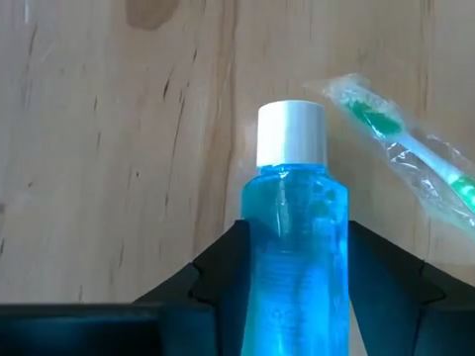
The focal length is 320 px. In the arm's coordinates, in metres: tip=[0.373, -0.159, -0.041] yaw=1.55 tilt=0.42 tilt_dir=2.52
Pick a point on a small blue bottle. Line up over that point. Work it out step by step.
Small blue bottle: pixel (295, 206)
Going straight down, the gripper lands at: (293, 236)
Gap right in the image ~ -0.004 m
Gap up in the image ~ 0.012 m
Image right, in the arm's axes = (cos(yaw), sin(yaw)) = (cos(1.55), sin(1.55)) = (0.021, 1.000)
Image up, in the arm's axes = (-sin(yaw), cos(yaw)) = (-1.000, 0.021)
Move = gap right * image right + gap up * image up = -0.004 * (0.021, 1.000) + 0.012 * (-1.000, 0.021) = (-0.012, -0.004) m
New position = tip + move = (0.373, -0.159) + (-0.012, -0.004) = (0.361, -0.163) m
Distance to move = sqrt((-0.012)**2 + (-0.004)**2) = 0.013 m
Lined up already (within 0.02 m)? 0.013 < 0.02, so yes
